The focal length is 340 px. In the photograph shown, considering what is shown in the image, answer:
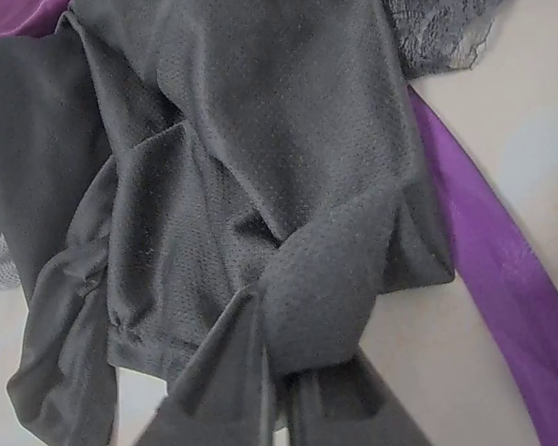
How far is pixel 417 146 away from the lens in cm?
8.4

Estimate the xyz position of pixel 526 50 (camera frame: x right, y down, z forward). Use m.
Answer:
(0.073, -0.045, 0.078)

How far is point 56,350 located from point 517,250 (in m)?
0.179

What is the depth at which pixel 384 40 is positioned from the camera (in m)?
0.089

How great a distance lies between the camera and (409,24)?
0.094 m

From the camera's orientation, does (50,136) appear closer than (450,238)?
No

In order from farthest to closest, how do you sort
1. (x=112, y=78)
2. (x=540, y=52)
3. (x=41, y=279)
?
1. (x=41, y=279)
2. (x=112, y=78)
3. (x=540, y=52)

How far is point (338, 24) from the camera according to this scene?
94mm

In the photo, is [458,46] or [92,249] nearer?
[458,46]

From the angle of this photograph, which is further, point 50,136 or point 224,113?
point 50,136

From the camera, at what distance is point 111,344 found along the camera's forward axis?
5.66 inches

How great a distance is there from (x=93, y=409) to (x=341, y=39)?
174 mm

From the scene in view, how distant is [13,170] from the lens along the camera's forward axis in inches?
5.55

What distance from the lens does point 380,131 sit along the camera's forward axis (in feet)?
0.290

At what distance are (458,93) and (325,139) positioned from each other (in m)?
0.042

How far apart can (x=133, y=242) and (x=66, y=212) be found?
0.058 metres

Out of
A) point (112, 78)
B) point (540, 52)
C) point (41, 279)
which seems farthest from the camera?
point (41, 279)

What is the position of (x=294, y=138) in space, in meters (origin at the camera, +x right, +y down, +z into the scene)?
(0.005, -0.024, 0.097)

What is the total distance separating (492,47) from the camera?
0.275 feet

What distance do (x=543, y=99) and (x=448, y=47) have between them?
0.107 feet

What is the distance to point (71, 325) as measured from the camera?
0.151 metres

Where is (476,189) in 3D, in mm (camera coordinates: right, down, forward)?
(50, -6, 81)

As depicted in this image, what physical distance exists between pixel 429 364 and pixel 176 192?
3.99 inches
